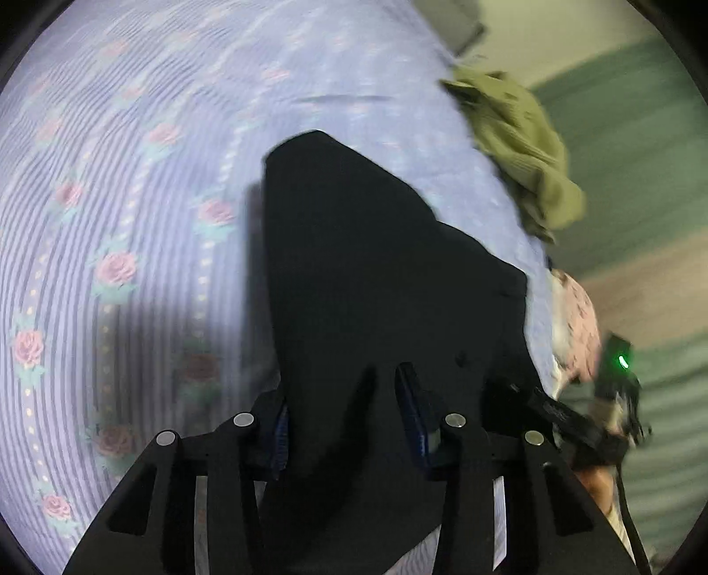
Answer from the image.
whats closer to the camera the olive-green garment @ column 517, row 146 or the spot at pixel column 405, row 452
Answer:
the spot at pixel column 405, row 452
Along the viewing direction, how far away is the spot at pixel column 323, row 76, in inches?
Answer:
8.4 inches
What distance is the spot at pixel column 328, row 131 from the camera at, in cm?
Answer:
20.1 centimetres
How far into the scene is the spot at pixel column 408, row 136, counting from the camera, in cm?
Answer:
27.6 centimetres
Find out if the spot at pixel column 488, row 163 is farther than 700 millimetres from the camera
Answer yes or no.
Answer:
no
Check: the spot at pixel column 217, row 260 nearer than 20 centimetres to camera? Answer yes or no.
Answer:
yes
